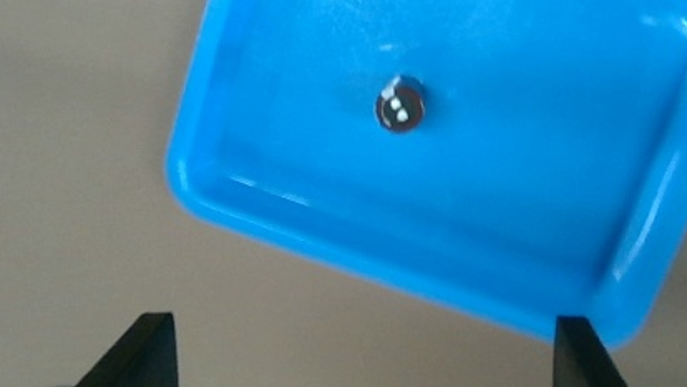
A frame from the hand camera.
Compute the distance along the gripper's forward axis from the finger tips to the tray at x=286, y=203. Use a full sentence.

Depth-wise, along the approach, the tray at x=286, y=203 lies in front of the fingers by 28.2 cm.

How much do the fingers need to go left or right to get in line with the tray at x=286, y=203? Use a full sentence.

The lateral shift required before the jaws line up with the tray at x=286, y=203 is 7.3 cm to the left.

